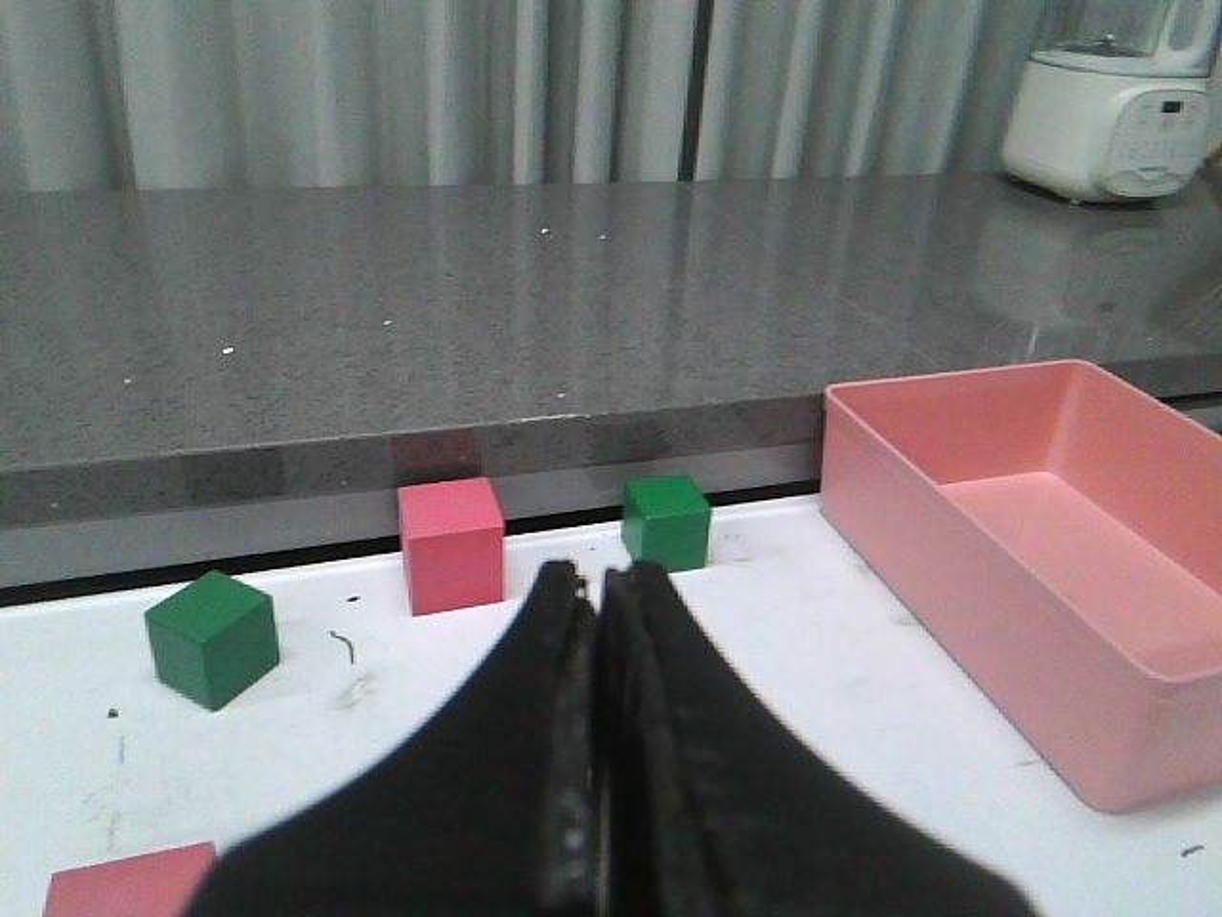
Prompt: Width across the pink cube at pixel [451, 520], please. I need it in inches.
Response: ~2.4 inches

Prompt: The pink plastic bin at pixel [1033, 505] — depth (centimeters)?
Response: ~74.5 centimeters

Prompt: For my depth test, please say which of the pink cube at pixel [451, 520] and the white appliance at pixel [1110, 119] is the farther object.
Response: the white appliance

